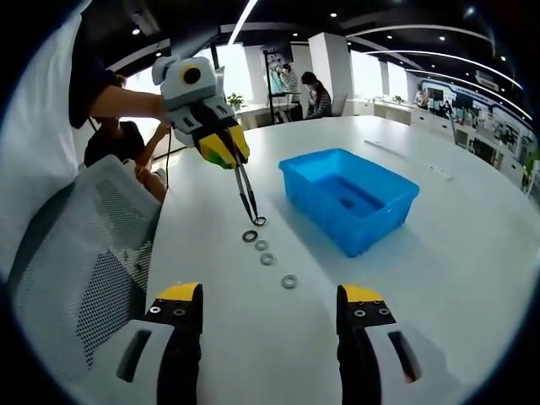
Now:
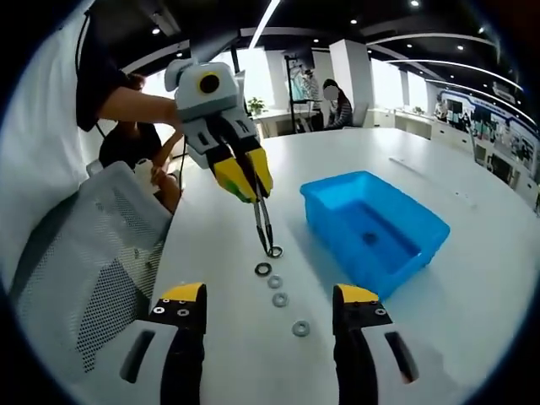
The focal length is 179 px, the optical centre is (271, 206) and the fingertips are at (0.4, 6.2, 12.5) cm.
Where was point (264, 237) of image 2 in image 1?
[248, 204]
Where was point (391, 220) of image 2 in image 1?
[364, 188]
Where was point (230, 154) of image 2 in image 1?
[212, 131]
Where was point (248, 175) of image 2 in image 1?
[228, 145]
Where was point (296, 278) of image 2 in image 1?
[281, 241]
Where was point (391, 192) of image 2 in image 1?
[362, 164]
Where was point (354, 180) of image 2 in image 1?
[329, 157]
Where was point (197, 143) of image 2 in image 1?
[183, 126]
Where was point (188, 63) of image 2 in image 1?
[172, 60]
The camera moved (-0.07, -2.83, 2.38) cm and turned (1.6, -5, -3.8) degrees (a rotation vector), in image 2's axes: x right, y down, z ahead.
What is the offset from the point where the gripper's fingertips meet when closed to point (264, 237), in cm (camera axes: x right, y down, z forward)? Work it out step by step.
Same point in image 1: (248, 204)
Lens distortion: small
Without the rotation = (248, 204) rotated by (-1.6, 5, 3.8) degrees = (264, 208)
Shift in y = 208 - 237 = -29 px
Pixels from centre = 208 - 206 = 2 px
Depth = (focal length * move down - pixels from centre * move ahead) / shift = (179 * (-2.83) - 2 * 2.38) / (-29) = (-506.57 - 4.76) / (-29) = -511.33 / (-29) = 17.6 cm
Right of the camera = (x - centre x) * depth / focal length = (264 - 271) * 17.6 / 179 = -0.7 cm
Down from the camera = (y - centre y) * depth / focal length = (237 - 206) * 17.6 / 179 = 3.0 cm
From the fingertips = (right, down, depth) - fingertips = (-0.7, 3.0, 17.6) - (0.4, 6.2, 12.5) = (-1.1, -3.2, 5.1) cm
Between the fingers? no
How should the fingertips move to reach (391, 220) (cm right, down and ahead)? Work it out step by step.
Same point in image 1: (364, 188)
Lens distortion: too large to triangulate
Depth ≈ 21.0 cm
Right of the camera ≈ 16.9 cm
Down from the camera ≈ 2.0 cm
From the fingertips = (right, down, depth) - fingertips = (16.9, 2.0, 21.0) - (0.4, 6.2, 12.5) = (16.5, -4.2, 8.5) cm
Between the fingers? no
